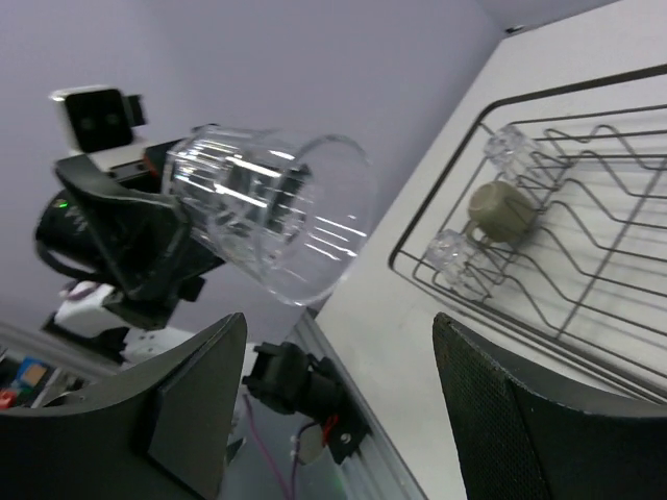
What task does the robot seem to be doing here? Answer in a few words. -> Loading a dish rack
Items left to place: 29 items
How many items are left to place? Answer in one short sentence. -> There are 29 items left to place.
I need to know if the olive-tan cup at <500, 211> is closer than 37 centimetres to the camera. Answer in JSON. -> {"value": false}
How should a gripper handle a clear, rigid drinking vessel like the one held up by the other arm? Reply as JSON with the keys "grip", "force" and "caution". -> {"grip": "around the outside of the body", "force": "gentle but firm", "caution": "avoid knocking the rim against the rack or the other gripper"}
Can you see whether point <545, 257> or point <280, 467> is farther from the camera? Answer in JSON. -> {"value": "point <280, 467>"}
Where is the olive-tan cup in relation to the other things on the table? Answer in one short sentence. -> It is in the wire rack, between two clear glasses.
